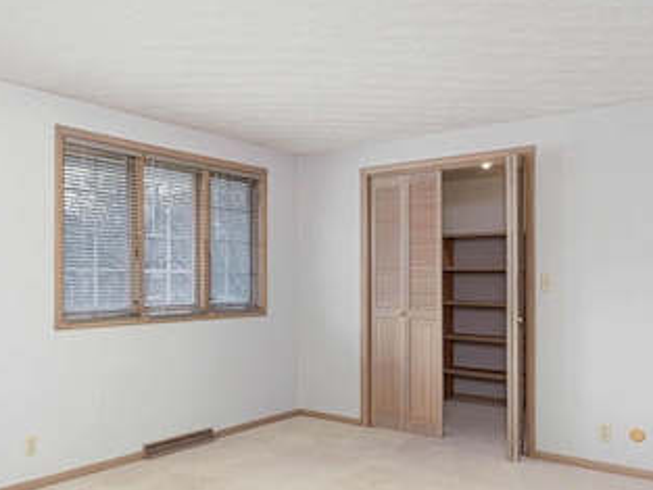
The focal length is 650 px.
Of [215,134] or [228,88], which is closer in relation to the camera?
[228,88]

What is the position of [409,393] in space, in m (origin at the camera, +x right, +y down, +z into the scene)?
(0.65, 1.21, 5.31)

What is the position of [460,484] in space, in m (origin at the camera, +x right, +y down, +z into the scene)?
(0.80, 1.47, 4.00)

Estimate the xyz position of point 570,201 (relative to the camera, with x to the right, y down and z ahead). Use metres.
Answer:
(1.65, -0.29, 4.65)

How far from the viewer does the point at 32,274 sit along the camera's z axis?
3.74 meters

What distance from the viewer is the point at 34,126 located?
3.78 metres

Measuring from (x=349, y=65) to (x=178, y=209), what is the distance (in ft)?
6.47

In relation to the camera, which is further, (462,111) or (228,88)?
(462,111)

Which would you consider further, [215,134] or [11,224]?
[215,134]

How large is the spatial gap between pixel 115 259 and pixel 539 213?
2.99m

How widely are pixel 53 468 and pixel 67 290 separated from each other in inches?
43.5

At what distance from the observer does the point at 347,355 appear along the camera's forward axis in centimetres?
564

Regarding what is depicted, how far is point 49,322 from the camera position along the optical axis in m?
3.82

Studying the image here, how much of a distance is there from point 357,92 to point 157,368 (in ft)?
7.68

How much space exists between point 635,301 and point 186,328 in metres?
3.07

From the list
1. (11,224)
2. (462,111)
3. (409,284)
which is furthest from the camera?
(409,284)

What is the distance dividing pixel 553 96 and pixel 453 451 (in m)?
2.52

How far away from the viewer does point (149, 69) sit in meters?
3.42

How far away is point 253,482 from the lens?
3893 mm

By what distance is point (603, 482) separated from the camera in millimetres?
4158

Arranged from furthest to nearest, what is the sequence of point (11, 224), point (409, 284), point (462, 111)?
point (409, 284), point (462, 111), point (11, 224)

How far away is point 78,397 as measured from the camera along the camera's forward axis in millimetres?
3961

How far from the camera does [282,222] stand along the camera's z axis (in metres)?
5.78
